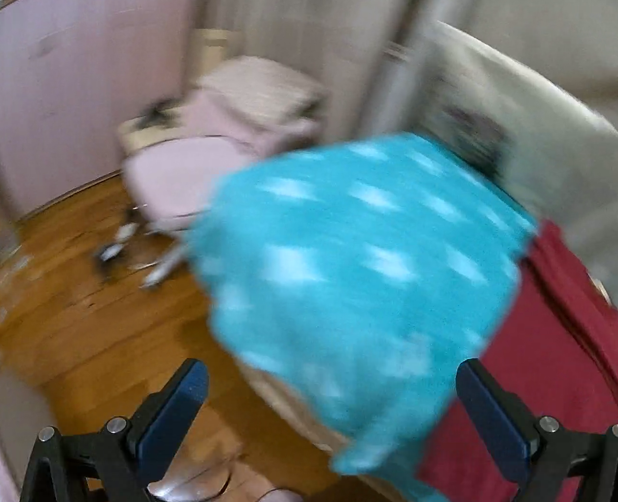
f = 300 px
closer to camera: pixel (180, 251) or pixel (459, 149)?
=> Pixel (459, 149)
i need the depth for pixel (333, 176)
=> About 38.8 centimeters
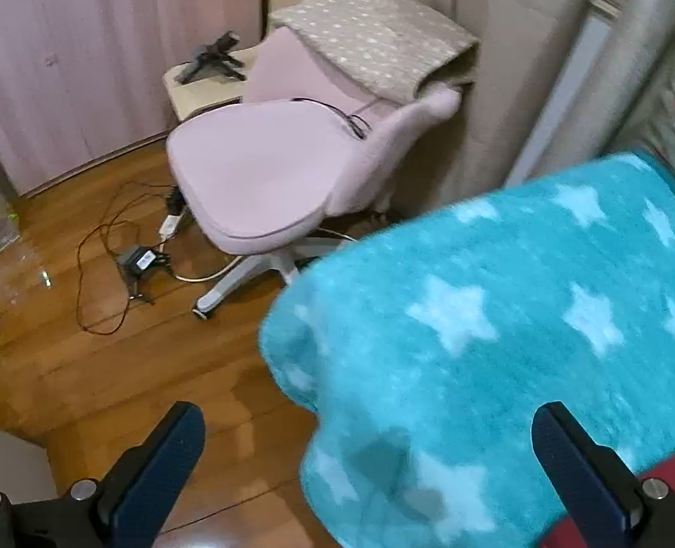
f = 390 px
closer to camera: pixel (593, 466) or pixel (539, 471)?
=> Pixel (593, 466)
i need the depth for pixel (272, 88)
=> About 88.7 centimeters
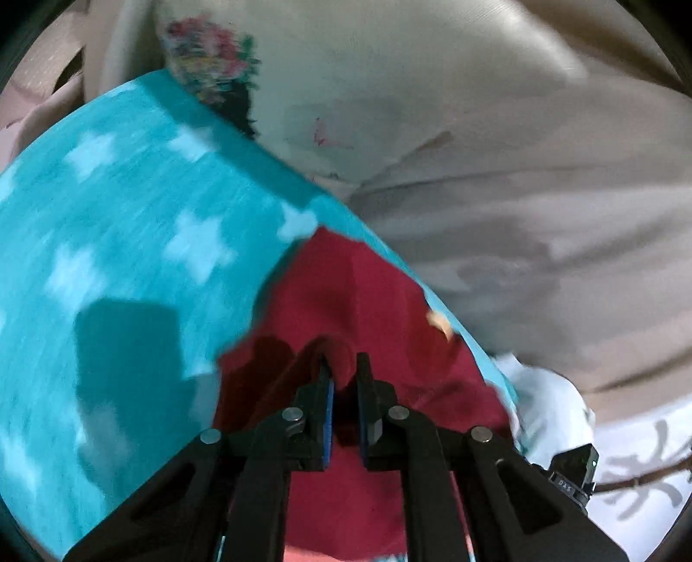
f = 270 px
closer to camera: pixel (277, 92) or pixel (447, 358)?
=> Pixel (277, 92)
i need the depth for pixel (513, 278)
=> About 30.7 centimeters
